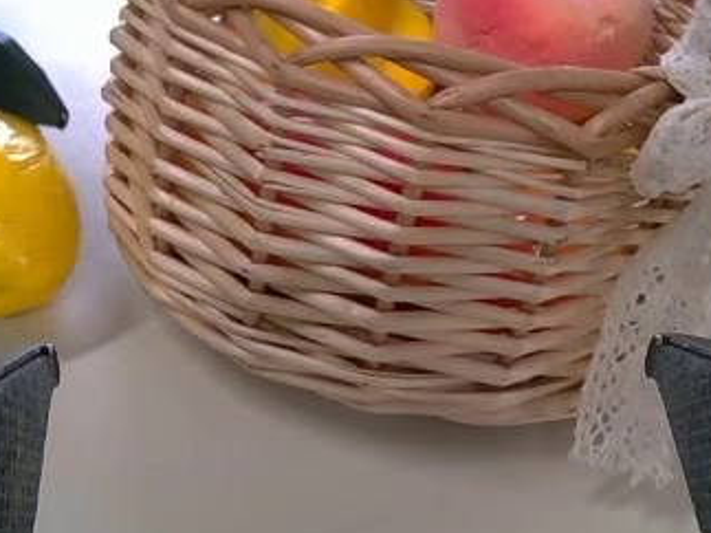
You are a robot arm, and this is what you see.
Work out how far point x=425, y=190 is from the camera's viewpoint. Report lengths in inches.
about 7.8 in
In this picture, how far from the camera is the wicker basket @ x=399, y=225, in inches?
about 7.9 in
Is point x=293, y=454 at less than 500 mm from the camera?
yes
